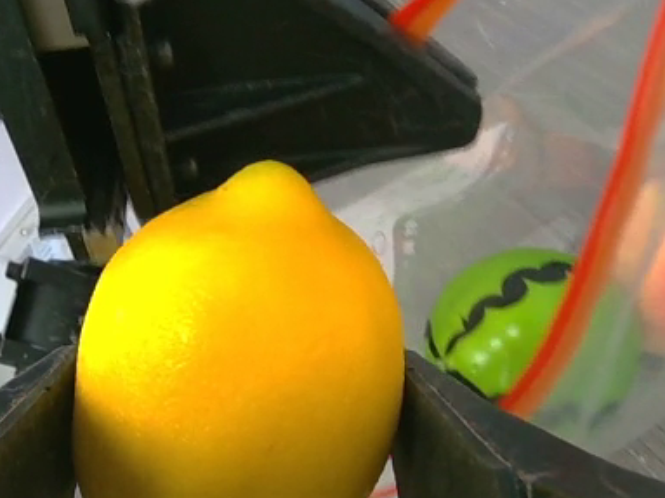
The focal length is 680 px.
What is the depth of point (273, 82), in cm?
15.0
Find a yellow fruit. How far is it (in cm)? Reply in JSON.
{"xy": [238, 396], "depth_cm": 10.4}
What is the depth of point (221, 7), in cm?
13.5
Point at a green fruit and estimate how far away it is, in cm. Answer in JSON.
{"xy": [492, 316], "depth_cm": 25.7}
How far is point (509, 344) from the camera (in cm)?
25.1
